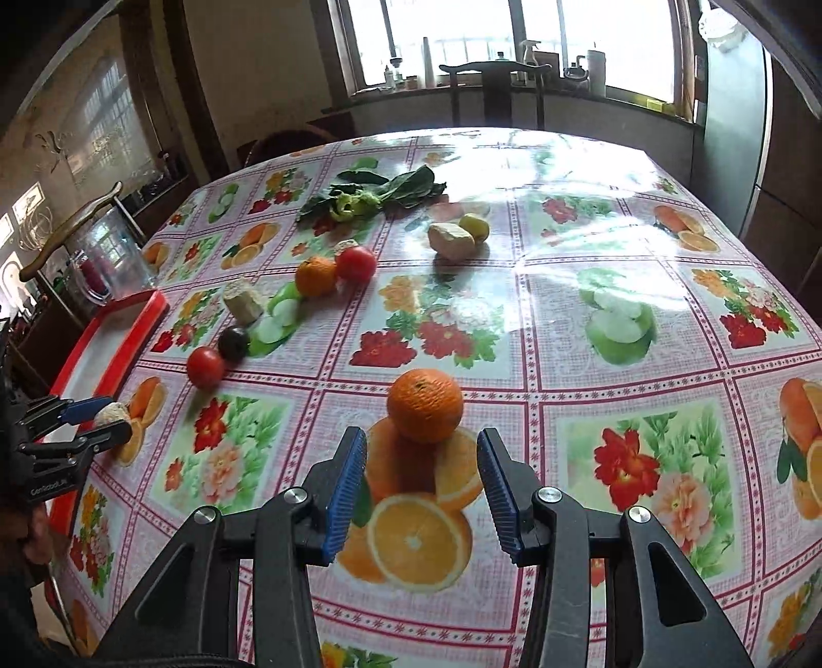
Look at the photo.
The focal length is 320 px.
Prompt: Across, is the orange near 424,400 bigger than 8 cm? Write 1 for yes and 0 for no.
Response: 0

Prompt: From this vantage point, how far off is the orange near 424,400? Measure in centimeters. A rough figure will do. Leave out the unit.
Response: 14

